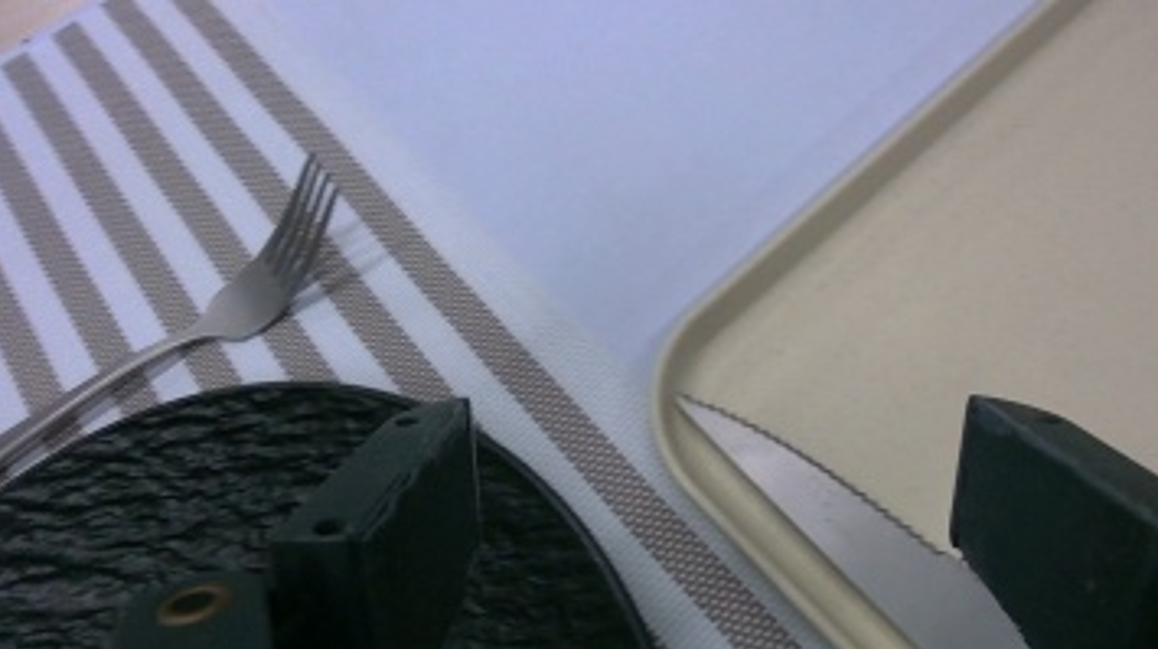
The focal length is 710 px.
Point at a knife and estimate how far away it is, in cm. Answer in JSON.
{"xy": [921, 585], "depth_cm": 16.2}
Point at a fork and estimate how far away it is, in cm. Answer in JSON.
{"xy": [249, 304], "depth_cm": 21.9}
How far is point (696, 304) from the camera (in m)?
0.186
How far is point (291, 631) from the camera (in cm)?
6.7
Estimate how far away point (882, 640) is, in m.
0.159
